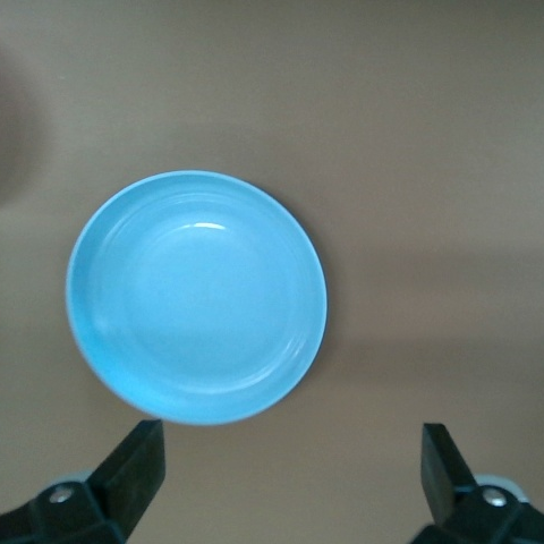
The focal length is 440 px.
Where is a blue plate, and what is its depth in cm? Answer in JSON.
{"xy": [195, 283], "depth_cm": 35.5}
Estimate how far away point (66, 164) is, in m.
0.341
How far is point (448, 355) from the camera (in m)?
0.368
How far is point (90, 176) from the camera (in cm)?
34.3
